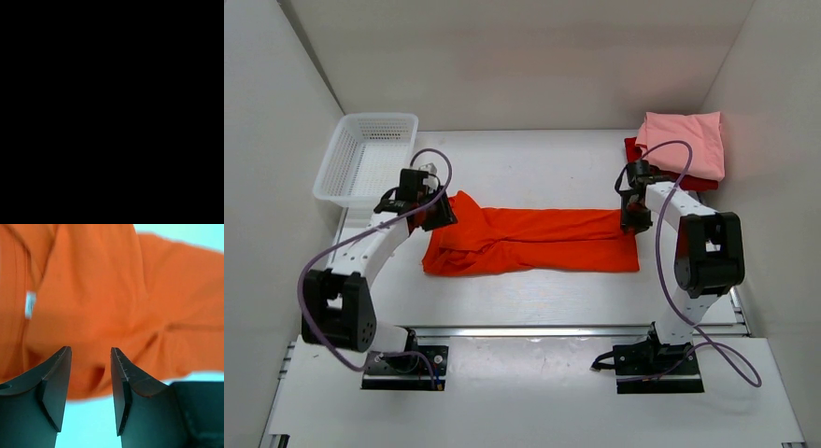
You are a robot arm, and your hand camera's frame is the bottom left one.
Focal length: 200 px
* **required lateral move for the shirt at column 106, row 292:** Right
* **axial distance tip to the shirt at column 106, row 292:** 0.106 m
